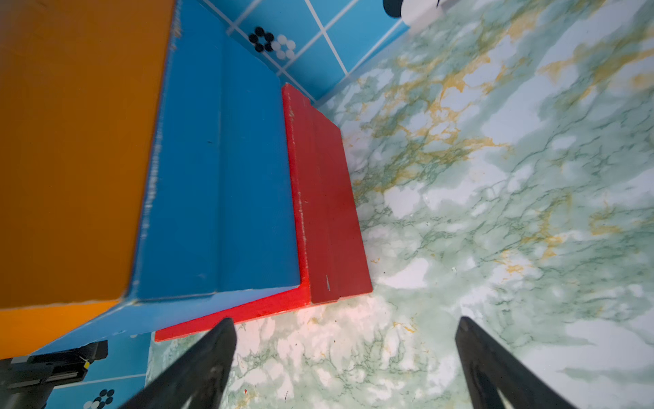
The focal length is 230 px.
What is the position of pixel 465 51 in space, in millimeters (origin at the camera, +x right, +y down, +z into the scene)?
(159, -176, 290)

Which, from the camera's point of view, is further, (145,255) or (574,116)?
(574,116)

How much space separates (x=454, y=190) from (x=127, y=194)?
0.280m

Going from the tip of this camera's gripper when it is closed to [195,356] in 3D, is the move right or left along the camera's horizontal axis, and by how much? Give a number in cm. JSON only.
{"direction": "left", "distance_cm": 5.1}

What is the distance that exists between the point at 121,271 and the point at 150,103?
0.099 metres

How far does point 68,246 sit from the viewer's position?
0.324ft

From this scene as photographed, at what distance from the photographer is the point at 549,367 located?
7.41 inches

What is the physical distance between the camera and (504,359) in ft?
0.223

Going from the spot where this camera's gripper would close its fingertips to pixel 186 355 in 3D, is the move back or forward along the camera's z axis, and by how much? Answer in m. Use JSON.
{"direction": "back", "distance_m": 0.017}

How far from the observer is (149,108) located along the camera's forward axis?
14.5cm

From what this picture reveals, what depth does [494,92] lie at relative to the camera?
10.25 inches

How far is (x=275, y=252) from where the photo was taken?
0.626ft

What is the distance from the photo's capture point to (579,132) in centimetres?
21.1

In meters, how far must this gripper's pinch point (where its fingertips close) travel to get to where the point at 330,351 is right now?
0.246

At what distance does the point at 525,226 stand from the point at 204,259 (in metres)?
0.271

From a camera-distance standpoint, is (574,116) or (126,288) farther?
(574,116)

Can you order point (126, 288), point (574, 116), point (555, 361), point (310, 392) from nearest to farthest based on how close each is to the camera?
point (126, 288), point (555, 361), point (574, 116), point (310, 392)

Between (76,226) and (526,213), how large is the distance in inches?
12.58

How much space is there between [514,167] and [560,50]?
0.123m

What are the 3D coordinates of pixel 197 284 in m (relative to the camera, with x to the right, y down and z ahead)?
(-0.083, 0.046, 0.133)

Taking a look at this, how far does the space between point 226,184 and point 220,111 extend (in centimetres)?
6.3

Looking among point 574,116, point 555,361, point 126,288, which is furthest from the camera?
point 574,116

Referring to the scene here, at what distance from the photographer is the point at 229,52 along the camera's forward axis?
0.224m

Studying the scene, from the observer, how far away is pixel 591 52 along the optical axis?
0.219 metres

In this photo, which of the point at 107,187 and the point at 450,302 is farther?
the point at 450,302

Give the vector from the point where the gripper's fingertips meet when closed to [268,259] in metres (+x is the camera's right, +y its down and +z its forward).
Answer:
(-0.058, -0.006, 0.087)

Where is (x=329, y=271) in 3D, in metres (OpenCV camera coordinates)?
(-0.010, 0.066, 0.229)
